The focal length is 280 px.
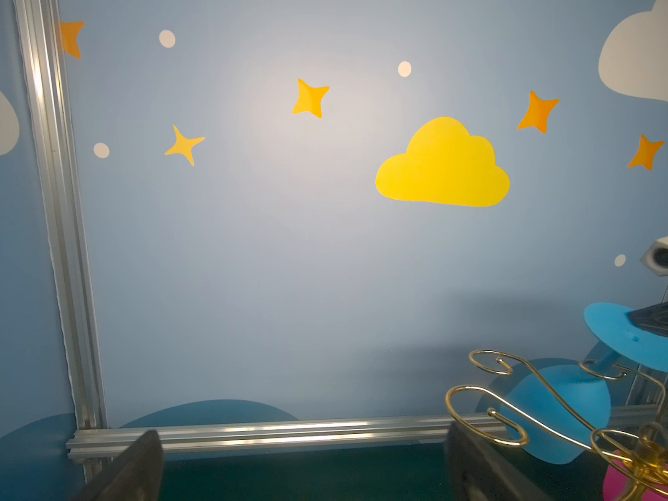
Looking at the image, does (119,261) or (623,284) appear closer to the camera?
(119,261)

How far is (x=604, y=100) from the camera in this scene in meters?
0.577

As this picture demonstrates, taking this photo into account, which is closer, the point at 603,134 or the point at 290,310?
the point at 290,310

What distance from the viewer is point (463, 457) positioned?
0.081 m

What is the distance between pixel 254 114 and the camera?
425mm

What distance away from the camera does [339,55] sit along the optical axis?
446 mm

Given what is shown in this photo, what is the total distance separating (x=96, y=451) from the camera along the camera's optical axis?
0.383 metres

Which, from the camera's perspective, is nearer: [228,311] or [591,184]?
[228,311]

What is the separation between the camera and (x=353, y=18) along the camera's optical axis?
0.444 meters

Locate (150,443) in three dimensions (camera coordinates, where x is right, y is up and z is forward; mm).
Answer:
(-55, -54, 74)

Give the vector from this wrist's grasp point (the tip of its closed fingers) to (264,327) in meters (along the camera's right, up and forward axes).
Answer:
(-0.114, -0.069, 0.391)

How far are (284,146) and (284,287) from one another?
213 millimetres

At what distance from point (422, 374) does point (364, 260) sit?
266 millimetres

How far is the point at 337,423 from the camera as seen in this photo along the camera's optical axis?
52.5 cm

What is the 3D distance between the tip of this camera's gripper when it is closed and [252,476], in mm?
516

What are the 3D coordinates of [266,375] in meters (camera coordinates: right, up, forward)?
(-0.126, -0.218, 0.494)

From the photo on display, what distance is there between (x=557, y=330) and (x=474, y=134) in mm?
440

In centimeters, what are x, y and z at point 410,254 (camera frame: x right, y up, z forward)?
(13.5, -1.1, 53.2)

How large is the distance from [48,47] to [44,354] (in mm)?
395

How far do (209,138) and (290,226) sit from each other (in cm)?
17.1

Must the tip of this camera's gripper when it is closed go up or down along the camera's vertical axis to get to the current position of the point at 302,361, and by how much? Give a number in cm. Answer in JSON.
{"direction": "down", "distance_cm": 13.7}

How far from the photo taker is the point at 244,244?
0.449m

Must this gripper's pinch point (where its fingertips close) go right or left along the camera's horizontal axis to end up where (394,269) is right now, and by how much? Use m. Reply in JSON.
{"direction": "right", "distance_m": 0.119}

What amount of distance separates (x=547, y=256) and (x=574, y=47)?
1.072 ft

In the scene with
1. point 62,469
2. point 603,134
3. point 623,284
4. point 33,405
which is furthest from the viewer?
point 623,284

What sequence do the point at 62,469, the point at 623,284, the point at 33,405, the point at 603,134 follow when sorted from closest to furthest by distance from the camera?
the point at 33,405 → the point at 62,469 → the point at 603,134 → the point at 623,284

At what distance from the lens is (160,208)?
1.335ft
